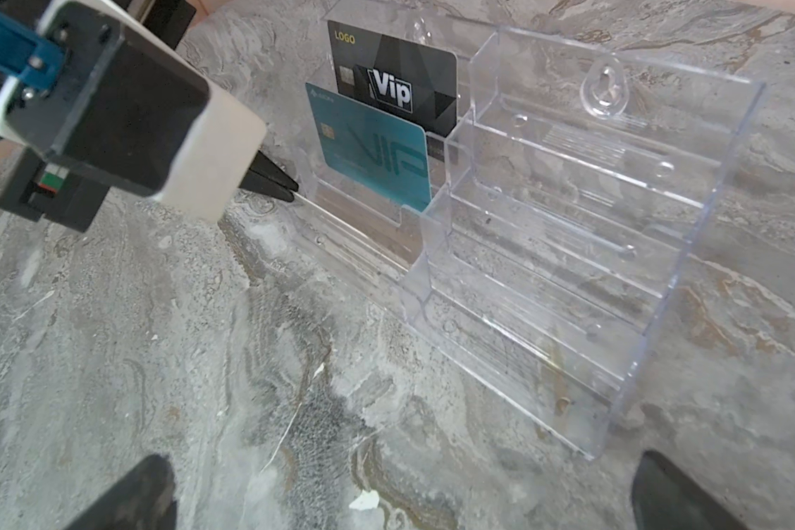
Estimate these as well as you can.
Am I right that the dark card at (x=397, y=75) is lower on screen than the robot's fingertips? No.
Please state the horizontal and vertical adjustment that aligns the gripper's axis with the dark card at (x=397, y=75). The gripper should go 0.002 metres right and 0.037 metres up.
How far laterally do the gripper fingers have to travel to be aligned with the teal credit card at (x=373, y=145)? Around 0.011 metres left.
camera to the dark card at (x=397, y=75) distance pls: Roughly 0.236 metres.
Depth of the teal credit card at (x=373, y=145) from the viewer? 0.247 metres.
